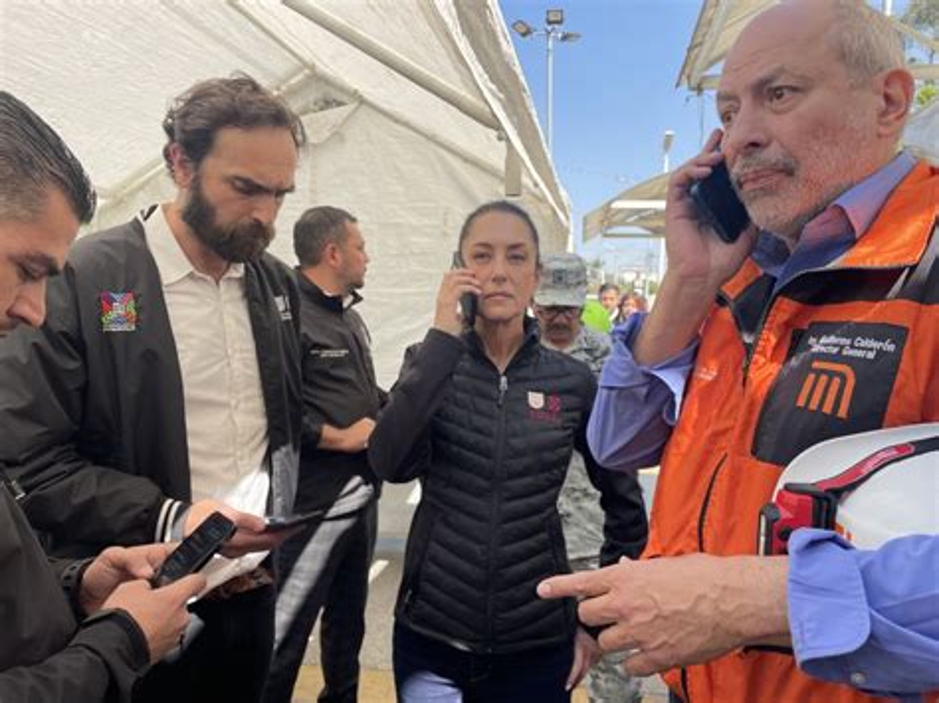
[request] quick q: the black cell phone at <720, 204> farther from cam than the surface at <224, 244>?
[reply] nope
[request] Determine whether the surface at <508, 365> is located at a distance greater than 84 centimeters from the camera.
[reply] yep
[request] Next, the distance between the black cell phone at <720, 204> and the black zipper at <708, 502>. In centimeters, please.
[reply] 36.3 centimeters
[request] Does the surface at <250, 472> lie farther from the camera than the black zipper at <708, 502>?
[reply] yep
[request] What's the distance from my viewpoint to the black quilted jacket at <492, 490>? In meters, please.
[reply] 1.279 meters
